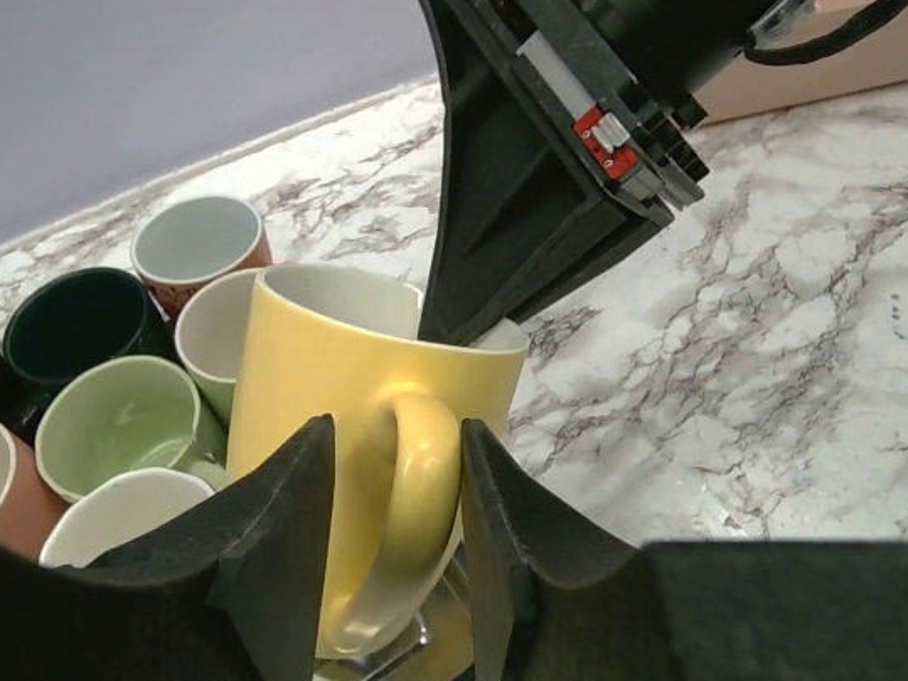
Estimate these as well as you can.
If a second camera were placed far out along the first camera's view direction, facing back at it, which object would it see as closer, the light green mug at (135, 413) or the yellow mug at (332, 346)? The light green mug.
Is the dark green mug at (96, 316) closer to the image's right edge than to its left edge? No.
Suppose scene points in front of the lens get negative z values. Which object's z is the maximum of the two, the yellow mug at (332, 346) or the dark green mug at (96, 316)? The yellow mug.
If I drag the light green mug at (135, 413) straight away from the yellow mug at (332, 346), which way does it move in the image, left or right? Left.
Seen from the camera, does reaching the yellow mug at (332, 346) from its left put the hand between the dark green mug at (96, 316) and the yellow mug at (332, 346)? Yes.
